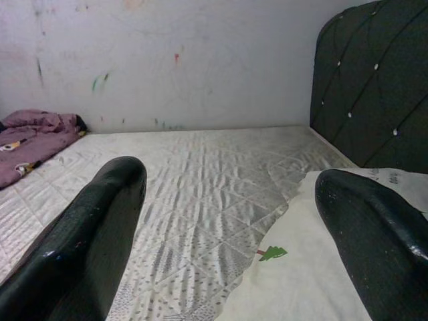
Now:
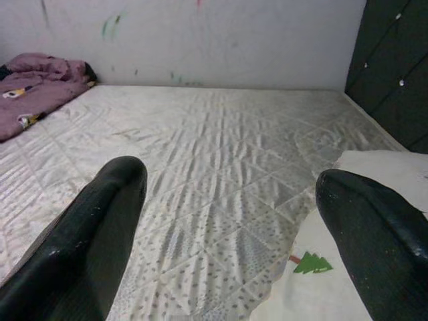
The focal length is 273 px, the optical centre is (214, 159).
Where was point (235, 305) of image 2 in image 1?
[219, 302]
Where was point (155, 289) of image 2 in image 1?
[150, 296]
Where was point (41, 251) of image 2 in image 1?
on the gripper
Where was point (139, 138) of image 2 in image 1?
hidden
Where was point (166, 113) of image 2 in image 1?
[152, 154]
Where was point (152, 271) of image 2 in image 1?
[147, 283]
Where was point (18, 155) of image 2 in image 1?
[18, 199]
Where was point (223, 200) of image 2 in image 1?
[206, 222]
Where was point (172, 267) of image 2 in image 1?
[164, 278]
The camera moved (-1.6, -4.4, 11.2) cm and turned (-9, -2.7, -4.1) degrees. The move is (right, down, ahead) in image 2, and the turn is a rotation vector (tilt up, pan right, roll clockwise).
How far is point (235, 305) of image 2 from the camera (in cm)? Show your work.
Same point in image 1: (219, 302)
Lens distortion: small
Corrected for the turn = (219, 302) rotated by (9, 2.7, 4.1) degrees = (223, 252)
Disparity in y = 252 − 305 = -53 px
Pixels from centre = 252 − 159 = 93 px
Depth = (focal length × move down − pixels from centre × move ahead) / disparity = (273 × (-4.4) − 93 × 11.2) / (-53) = (-1201.2 − 1041.6) / (-53) = -2242.8 / (-53) = 42.3 cm
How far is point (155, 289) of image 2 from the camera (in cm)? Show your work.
Same point in image 1: (150, 296)
Lens distortion: small
Corrected for the turn = (150, 296) rotated by (9, 2.7, 4.1) degrees = (159, 241)
Disparity in y = 241 − 289 = -48 px
Pixels from centre = 241 − 159 = 82 px
Depth = (focal length × move down − pixels from centre × move ahead) / disparity = (273 × (-4.4) − 82 × 11.2) / (-48) = (-1201.2 − 918.4) / (-48) = -2119.6 / (-48) = 44.2 cm
